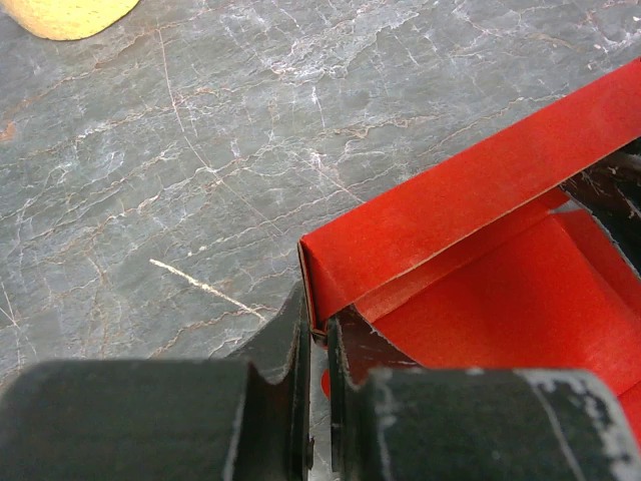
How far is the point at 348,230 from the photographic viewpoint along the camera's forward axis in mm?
109

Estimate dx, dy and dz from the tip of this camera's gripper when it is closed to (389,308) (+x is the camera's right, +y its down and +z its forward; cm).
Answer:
(3.1, 1.1, 2.9)

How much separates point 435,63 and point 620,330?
0.168m

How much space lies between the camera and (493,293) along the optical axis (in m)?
0.179

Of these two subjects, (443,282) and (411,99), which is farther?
(411,99)

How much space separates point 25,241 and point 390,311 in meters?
0.198

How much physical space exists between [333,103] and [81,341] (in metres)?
0.181

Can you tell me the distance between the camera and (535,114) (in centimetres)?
12.0

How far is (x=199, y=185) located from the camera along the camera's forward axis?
21.4 centimetres

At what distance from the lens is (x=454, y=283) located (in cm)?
18.1

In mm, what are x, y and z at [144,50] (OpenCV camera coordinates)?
(-116, -122, 249)

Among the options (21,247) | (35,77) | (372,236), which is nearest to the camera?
(372,236)

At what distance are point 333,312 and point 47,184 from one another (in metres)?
0.205

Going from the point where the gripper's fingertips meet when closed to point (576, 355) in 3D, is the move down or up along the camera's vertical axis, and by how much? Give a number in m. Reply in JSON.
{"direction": "down", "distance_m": 0.030}

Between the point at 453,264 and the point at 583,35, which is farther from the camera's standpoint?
the point at 583,35

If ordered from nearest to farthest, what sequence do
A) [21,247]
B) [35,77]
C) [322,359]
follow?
1. [322,359]
2. [21,247]
3. [35,77]

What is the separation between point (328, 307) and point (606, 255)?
15.3cm

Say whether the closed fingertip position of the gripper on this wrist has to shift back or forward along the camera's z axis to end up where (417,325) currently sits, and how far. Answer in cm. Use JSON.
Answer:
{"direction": "forward", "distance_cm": 2.7}

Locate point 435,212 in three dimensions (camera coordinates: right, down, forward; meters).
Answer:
(0.030, -0.008, 0.109)

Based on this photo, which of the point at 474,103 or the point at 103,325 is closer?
the point at 103,325

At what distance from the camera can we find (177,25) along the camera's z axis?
25.3 centimetres

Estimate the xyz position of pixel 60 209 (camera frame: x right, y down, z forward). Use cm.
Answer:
(-14.8, -1.7, 21.6)

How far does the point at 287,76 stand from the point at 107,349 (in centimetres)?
17.8

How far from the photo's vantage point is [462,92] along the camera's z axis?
0.220 metres

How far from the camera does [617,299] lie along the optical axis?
0.578ft

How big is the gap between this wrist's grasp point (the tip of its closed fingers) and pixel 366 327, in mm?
51

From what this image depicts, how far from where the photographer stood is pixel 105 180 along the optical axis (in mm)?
220
